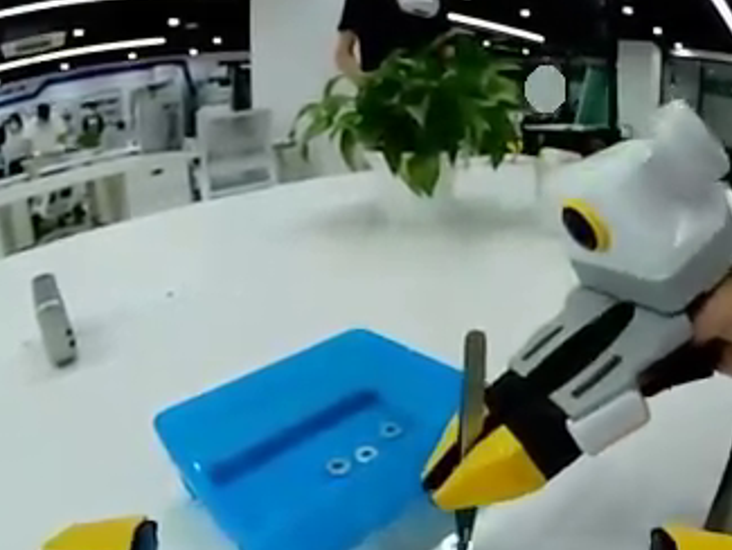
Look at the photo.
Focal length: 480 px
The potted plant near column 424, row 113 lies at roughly 26.8 in from the camera.
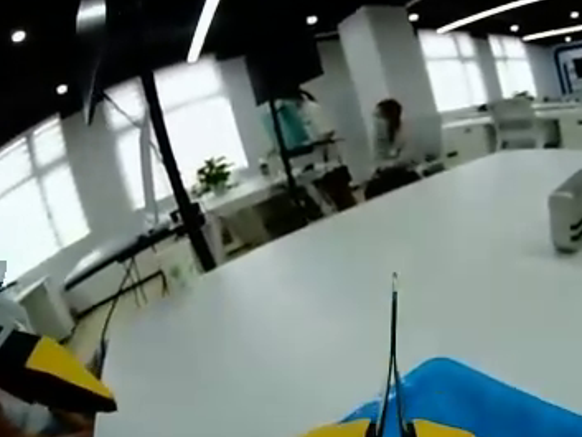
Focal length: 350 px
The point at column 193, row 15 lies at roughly 125.5 in from the camera.
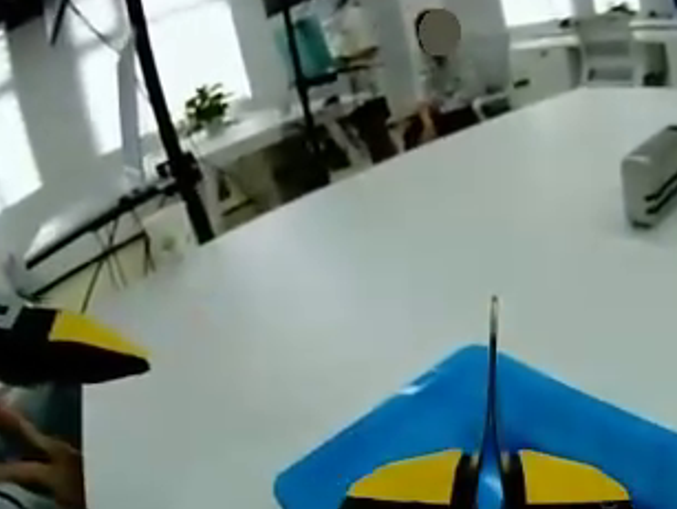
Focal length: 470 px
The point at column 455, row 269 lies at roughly 15.7 in from the camera.
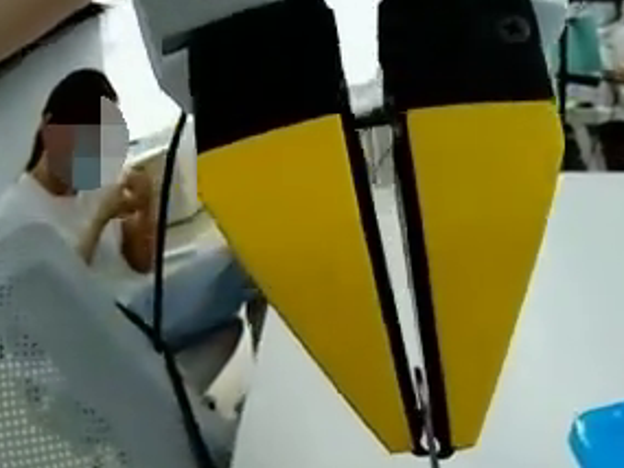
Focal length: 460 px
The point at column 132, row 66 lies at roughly 167.0 in from the camera.
